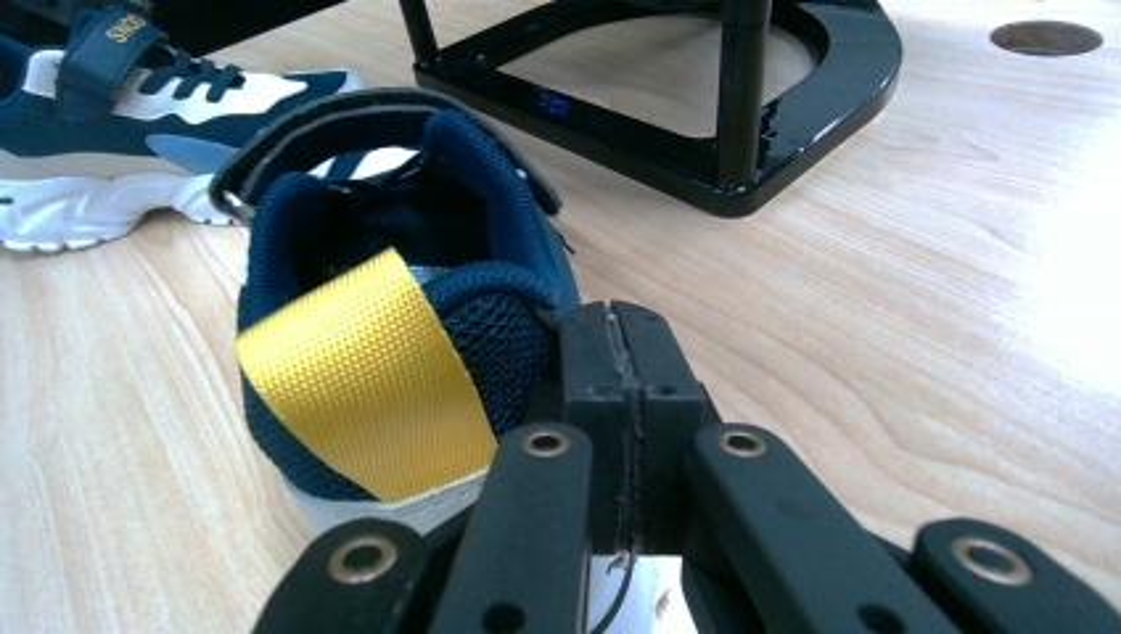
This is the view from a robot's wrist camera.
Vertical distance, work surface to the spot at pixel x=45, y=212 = 0.9 inches
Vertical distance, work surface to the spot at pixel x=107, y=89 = 2.9 inches
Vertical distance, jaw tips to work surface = 2.6 inches
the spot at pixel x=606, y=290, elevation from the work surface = 0.0 inches
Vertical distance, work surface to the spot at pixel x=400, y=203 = 2.7 inches
